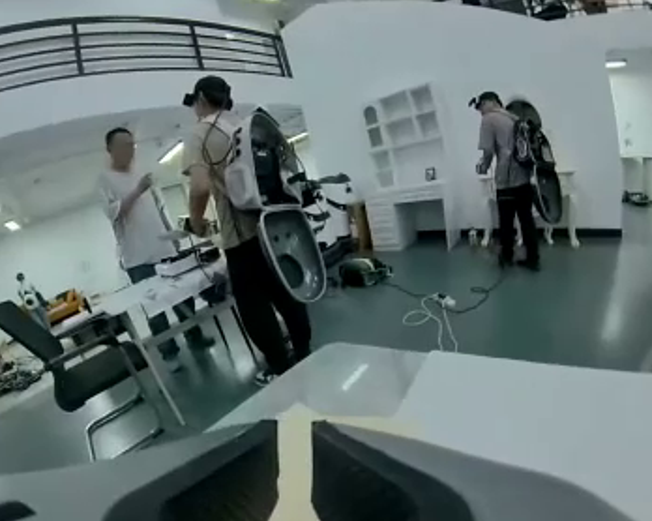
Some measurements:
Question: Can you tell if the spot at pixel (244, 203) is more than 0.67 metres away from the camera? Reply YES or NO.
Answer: YES

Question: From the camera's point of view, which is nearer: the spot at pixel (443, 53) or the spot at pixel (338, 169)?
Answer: The spot at pixel (443, 53) sits closer.

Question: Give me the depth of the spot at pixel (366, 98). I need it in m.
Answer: Estimated at 3.64 metres.

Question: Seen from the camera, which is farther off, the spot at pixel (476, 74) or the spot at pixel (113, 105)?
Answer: the spot at pixel (476, 74)

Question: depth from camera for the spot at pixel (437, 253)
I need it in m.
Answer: 3.15 metres from the camera.

